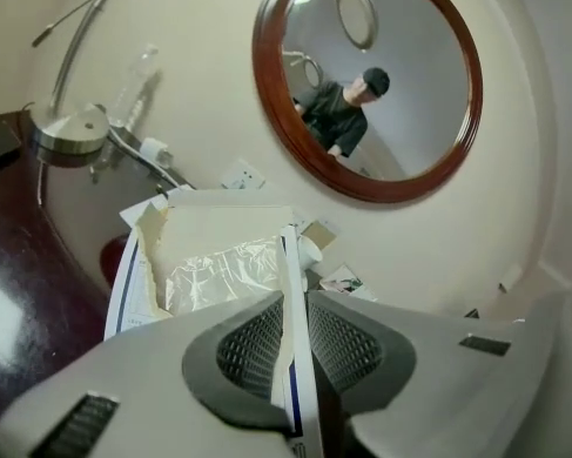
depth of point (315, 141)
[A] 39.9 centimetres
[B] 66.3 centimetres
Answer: A
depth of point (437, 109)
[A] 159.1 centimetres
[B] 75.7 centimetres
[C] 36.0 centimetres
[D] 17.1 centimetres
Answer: C
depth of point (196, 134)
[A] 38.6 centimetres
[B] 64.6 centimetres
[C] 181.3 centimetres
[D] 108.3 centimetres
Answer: A
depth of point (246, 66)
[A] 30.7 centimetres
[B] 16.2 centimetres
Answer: A
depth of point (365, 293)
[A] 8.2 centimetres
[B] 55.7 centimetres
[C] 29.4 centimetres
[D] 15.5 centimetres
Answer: B
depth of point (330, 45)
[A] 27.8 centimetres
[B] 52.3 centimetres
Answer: A
